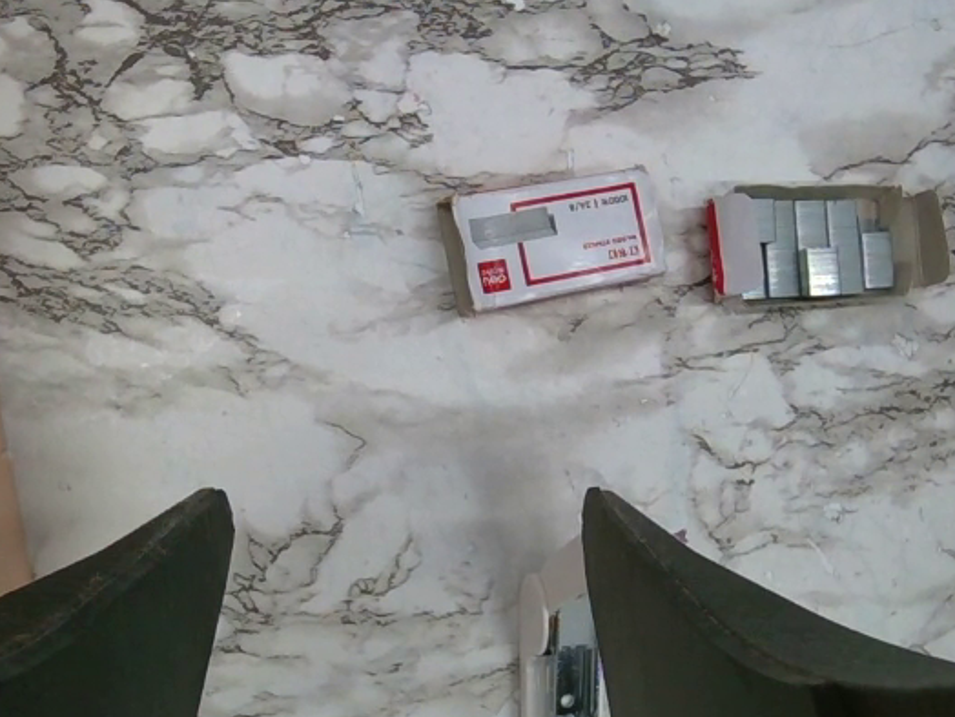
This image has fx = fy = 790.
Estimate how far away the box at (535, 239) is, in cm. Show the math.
Real span ≈ 7.0 cm
Endpoints: (447, 258), (656, 215)
Apparent span = √((656 - 447)² + (258 - 215)²) = 213 px
Distance = focal length × real span / apparent span = 790 × 7.0 / 213 = 26.0 cm
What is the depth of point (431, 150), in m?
0.263
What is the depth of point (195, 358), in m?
0.249
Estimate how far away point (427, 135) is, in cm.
26.2
